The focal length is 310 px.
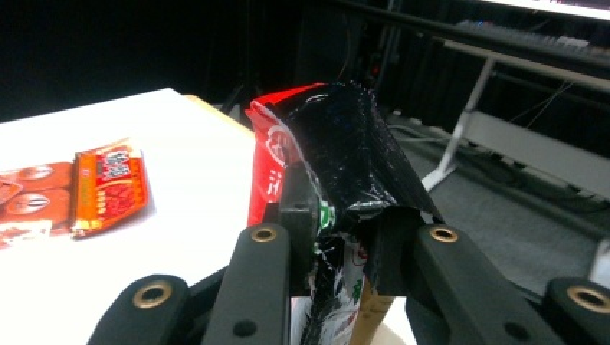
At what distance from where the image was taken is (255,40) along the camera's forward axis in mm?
1546

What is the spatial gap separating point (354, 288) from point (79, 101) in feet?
4.497

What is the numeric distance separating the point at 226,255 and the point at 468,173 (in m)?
1.752

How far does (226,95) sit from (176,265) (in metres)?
1.465

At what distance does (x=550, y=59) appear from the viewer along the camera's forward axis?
766 mm

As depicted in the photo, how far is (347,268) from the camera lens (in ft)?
0.279

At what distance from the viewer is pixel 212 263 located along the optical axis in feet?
1.167

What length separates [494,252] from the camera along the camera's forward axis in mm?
1317

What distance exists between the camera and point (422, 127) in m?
2.155

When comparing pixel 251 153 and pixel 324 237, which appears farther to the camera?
pixel 251 153

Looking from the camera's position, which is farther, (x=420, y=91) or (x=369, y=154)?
(x=420, y=91)

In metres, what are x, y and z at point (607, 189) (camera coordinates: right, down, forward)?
(1.242, 0.069, 1.274)

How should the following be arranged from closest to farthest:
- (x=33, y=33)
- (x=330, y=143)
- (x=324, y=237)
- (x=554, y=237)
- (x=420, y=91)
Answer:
(x=324, y=237), (x=330, y=143), (x=33, y=33), (x=554, y=237), (x=420, y=91)

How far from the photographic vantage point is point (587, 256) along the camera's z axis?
4.455 feet

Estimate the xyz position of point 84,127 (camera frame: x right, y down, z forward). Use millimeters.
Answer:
(-392, -80, 553)

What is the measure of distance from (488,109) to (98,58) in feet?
5.939

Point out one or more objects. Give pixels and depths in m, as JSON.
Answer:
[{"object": "crumpled foil", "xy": [346, 209], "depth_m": 0.078}]

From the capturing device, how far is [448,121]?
205.8 centimetres
